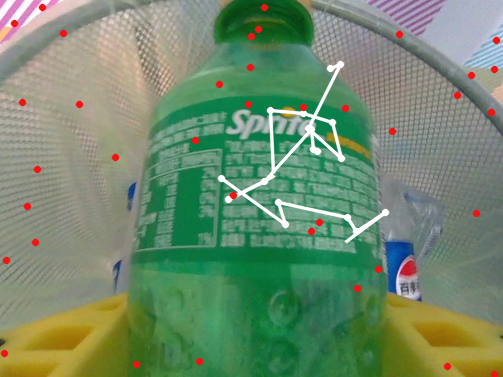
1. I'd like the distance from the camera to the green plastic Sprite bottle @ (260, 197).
About 6.3 cm.
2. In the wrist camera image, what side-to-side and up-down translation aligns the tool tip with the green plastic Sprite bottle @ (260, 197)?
Right: 0.2 cm; up: 4.4 cm.
